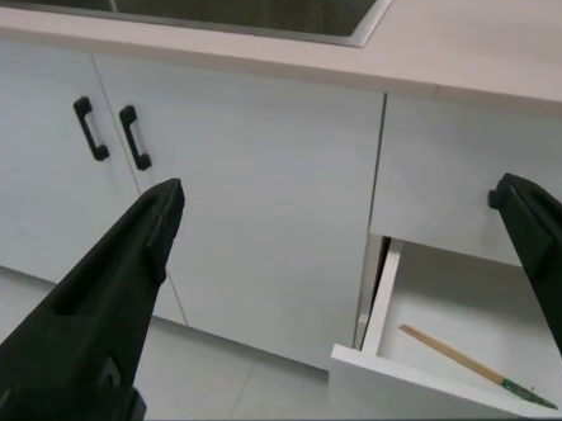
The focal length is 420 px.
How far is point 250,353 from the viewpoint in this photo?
966 mm

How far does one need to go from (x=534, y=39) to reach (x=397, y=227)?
0.285 metres

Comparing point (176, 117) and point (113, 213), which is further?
point (113, 213)

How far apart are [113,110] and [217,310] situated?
0.425 metres

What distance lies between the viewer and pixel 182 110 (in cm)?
55.1

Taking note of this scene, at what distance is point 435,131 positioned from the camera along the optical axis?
0.442 meters

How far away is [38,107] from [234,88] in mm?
342

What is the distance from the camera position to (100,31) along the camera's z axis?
531 millimetres

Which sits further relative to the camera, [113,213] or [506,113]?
[113,213]

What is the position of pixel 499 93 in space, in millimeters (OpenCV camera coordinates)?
(206, -111, 377)

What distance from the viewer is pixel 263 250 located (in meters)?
0.671

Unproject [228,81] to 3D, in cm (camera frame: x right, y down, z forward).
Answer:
(-6.1, -15.1, 49.6)

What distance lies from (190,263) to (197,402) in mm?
349

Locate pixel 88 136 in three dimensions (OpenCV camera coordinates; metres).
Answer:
(-0.274, -0.106, 0.615)

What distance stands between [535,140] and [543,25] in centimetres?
22.4

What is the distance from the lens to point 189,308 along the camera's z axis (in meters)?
0.868

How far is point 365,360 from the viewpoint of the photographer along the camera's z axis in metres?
0.439

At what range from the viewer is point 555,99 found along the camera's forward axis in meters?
0.364

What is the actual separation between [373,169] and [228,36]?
238 mm

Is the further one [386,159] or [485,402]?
[386,159]

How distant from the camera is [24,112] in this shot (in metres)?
0.669

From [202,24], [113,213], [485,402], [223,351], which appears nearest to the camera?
[485,402]

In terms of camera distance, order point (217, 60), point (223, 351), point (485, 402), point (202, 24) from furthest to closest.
point (223, 351) > point (202, 24) > point (217, 60) > point (485, 402)
